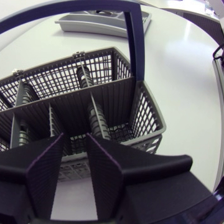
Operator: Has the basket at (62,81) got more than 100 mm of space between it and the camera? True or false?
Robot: True
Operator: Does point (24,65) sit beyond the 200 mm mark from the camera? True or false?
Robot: True
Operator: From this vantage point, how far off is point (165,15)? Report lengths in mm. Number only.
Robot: 611
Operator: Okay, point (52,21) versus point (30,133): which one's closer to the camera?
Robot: point (30,133)
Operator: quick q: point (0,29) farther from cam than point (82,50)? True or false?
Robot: False
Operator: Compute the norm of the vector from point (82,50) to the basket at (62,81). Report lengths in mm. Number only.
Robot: 238
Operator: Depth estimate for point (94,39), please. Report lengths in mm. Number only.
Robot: 446
